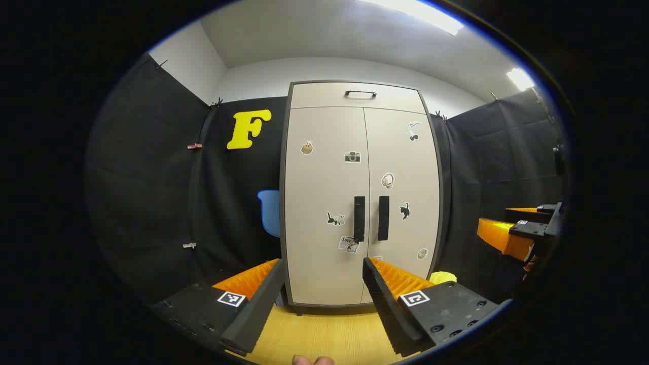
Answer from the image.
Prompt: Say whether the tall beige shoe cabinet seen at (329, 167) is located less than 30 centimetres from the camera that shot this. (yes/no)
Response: No.

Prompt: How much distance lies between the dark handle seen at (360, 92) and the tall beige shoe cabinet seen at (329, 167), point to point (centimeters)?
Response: 36 centimetres.

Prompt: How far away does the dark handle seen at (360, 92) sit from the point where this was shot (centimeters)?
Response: 51 centimetres.

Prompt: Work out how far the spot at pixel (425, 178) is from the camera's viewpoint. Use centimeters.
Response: 47 centimetres.

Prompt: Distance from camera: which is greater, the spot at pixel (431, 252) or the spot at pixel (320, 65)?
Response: The spot at pixel (320, 65).

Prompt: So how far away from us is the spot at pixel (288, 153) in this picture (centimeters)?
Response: 49 centimetres.

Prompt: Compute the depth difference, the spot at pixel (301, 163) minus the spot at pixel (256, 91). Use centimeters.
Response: -51 centimetres.

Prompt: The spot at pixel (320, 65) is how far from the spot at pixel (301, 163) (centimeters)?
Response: 128 centimetres.

